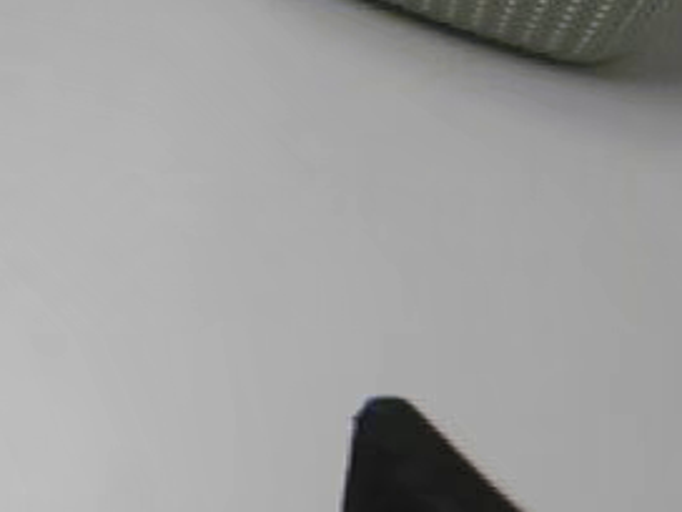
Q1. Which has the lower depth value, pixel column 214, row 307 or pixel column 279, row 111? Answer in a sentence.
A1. Of pixel column 214, row 307 and pixel column 279, row 111, the camera is closer to pixel column 214, row 307.

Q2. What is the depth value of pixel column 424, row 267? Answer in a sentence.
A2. Measured from the camera, pixel column 424, row 267 is 43.1 cm away.

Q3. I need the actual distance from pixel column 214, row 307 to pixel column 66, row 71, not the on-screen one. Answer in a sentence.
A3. Measured point to point, pixel column 214, row 307 and pixel column 66, row 71 are 12.3 cm apart.

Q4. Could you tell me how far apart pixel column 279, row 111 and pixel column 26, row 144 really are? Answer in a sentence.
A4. The segment joining pixel column 279, row 111 and pixel column 26, row 144 has a length of 9.7 cm.

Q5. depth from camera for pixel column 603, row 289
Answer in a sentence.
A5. In this image, the depth of pixel column 603, row 289 is roughly 43.8 cm.

